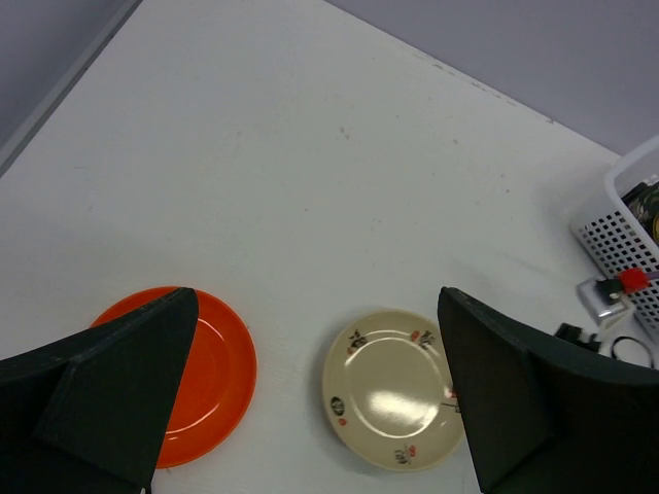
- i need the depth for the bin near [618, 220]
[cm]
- ~52.3 cm
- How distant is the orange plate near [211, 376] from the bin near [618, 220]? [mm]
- ~534 mm
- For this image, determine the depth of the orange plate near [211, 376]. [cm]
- ~36.2 cm
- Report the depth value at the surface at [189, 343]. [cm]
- ~14.4 cm
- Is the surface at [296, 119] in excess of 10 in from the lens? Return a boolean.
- true
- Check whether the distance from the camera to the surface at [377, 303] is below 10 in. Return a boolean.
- false
